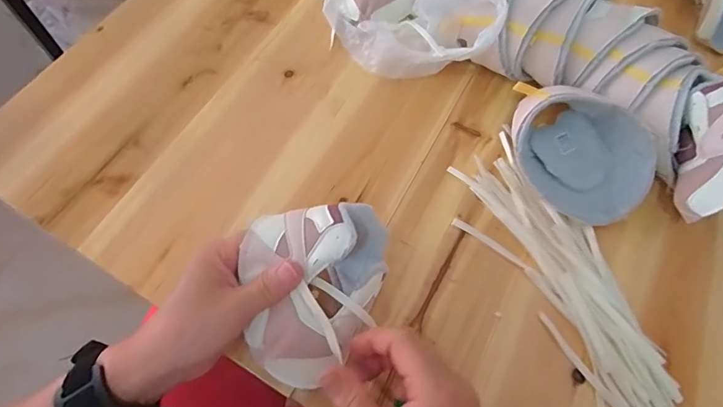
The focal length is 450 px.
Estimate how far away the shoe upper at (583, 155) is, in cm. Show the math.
Edges: (513, 154), (657, 154)
True size ≈ 13.1 cm
Size in pixels = 657 - 513 = 144 px
Depth = focal length · true size / size in pixels = 450 · 13.1 / 144 = 40.9 cm
